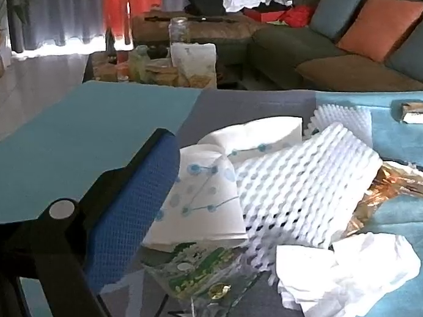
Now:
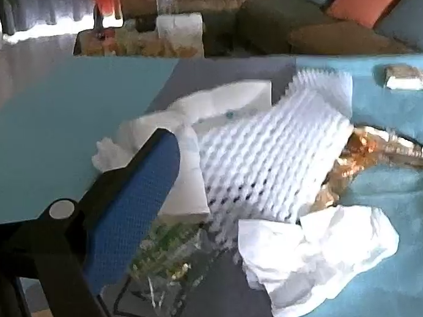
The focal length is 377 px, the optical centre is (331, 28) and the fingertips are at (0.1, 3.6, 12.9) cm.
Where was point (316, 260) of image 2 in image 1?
[346, 282]
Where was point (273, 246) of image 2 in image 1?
[307, 269]
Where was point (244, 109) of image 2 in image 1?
[277, 142]
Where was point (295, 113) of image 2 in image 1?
[328, 147]
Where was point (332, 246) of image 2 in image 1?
[361, 269]
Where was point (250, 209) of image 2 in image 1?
[286, 235]
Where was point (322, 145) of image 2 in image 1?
[353, 177]
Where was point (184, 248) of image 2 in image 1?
[225, 271]
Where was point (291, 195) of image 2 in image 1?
[325, 222]
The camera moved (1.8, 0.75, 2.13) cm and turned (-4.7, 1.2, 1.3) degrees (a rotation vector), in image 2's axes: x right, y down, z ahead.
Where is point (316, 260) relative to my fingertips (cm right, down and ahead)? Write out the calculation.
In image 1: (346, 282)
Lens distortion: too large to triangulate
Depth ~ 18.6 cm
Right of the camera ~ -0.9 cm
Down from the camera ~ 13.3 cm
Offset = (right, down, depth) - fingertips = (-0.9, 13.3, 18.6) - (0.1, 3.6, 12.9) = (-1.0, 9.7, 5.7) cm
Between the fingers? no
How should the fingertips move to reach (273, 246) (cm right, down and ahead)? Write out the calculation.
In image 1: (307, 269)
Lens distortion: too large to triangulate
Depth ~ 18.2 cm
Right of the camera ~ -3.2 cm
Down from the camera ~ 12.1 cm
Offset = (right, down, depth) - fingertips = (-3.2, 12.1, 18.2) - (0.1, 3.6, 12.9) = (-3.3, 8.5, 5.3) cm
Between the fingers? no
